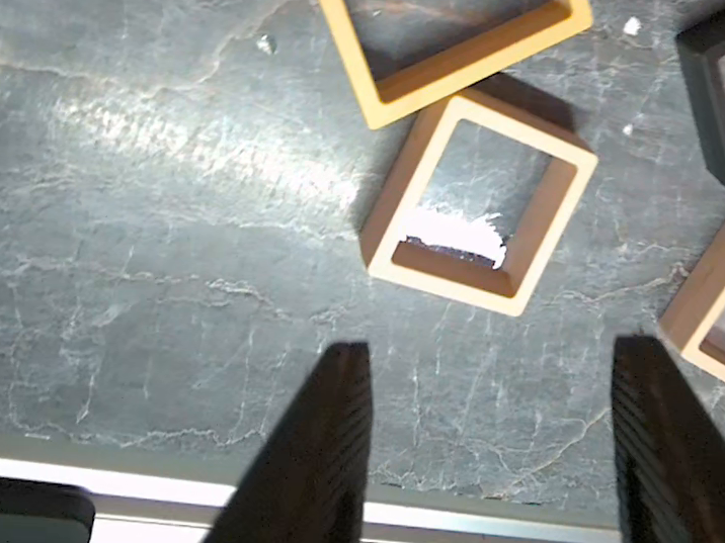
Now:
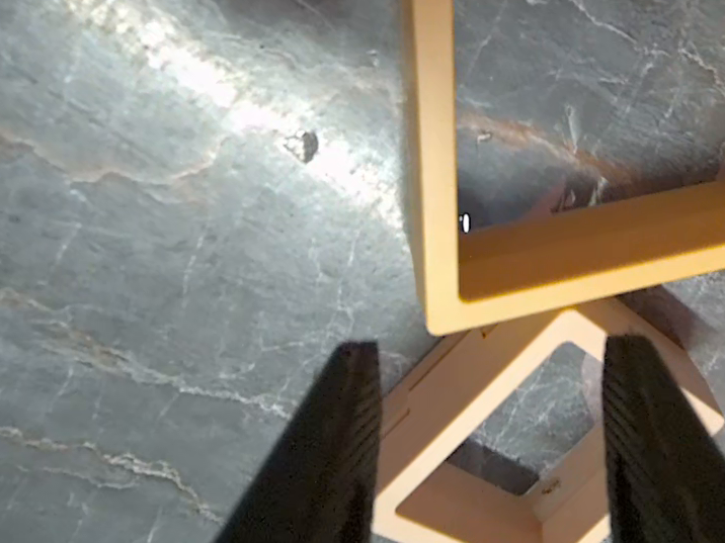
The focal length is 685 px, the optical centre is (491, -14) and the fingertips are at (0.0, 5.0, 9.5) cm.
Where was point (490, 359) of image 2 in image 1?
[418, 145]
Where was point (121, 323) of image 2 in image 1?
[192, 186]
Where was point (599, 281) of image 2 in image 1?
[464, 74]
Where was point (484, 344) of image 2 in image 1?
[413, 139]
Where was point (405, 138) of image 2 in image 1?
[324, 23]
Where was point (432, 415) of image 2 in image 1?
[395, 191]
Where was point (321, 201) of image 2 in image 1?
[289, 78]
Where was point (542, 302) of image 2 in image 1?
[433, 95]
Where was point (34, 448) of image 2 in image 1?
[162, 284]
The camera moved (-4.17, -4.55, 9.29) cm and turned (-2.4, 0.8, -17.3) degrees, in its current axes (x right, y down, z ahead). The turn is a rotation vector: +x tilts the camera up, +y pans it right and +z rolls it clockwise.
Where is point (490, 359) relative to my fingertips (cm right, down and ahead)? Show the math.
Same point in image 1: (418, 145)
Lens distortion: small
With the camera's turn undone = (418, 145) rotated by (2.4, -0.8, 17.3) degrees = (370, 86)
Disparity in y = 86 - 359 = -273 px
Pixels from centre = 86 - (-14) = 100 px
Depth = (focal length × move down - pixels from centre × move ahead) / disparity = (685 × (-4.55) - 100 × 9.29) / (-273) = (-3116.75 - 929) / (-273) = -4045.75 / (-273) = 14.8 cm
Right of the camera ≈ 0.0 cm
Down from the camera ≈ 7.6 cm
Offset = (right, down, depth) - fingertips = (0.0, 7.6, 14.8) - (0.0, 5.0, 9.5) = (0.0, 2.6, 5.3) cm
Between the fingers? no
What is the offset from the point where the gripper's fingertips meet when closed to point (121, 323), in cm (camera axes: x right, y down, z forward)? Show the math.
Same point in image 1: (192, 186)
Lens distortion: small
With the camera's turn undone = (192, 186) rotated by (2.4, -0.8, 17.3) degrees = (142, 58)
Disparity in y = 58 - 323 = -265 px
Pixels from centre = 58 - (-14) = 72 px
Depth = (focal length × move down - pixels from centre × move ahead) / disparity = (685 × (-4.55) - 72 × 9.29) / (-265) = (-3116.75 - 668.88) / (-265) = -3785.63 / (-265) = 14.3 cm
Right of the camera ≈ -7.8 cm
Down from the camera ≈ 6.6 cm
Offset = (right, down, depth) - fingertips = (-7.8, 6.6, 14.3) - (0.0, 5.0, 9.5) = (-7.8, 1.6, 4.8) cm
Between the fingers? no
